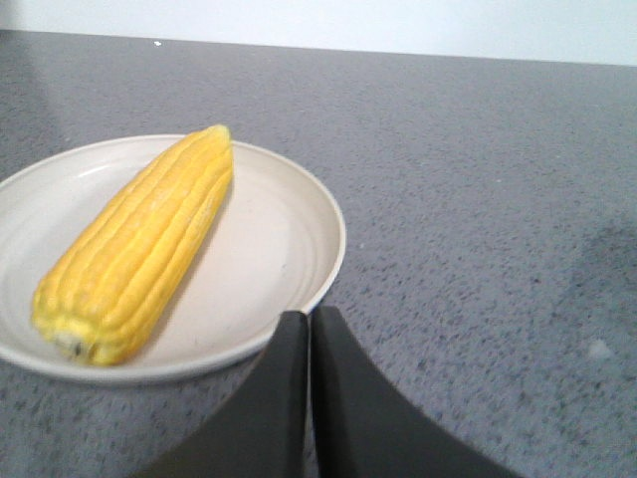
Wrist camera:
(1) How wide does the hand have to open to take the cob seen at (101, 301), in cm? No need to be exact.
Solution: 5 cm
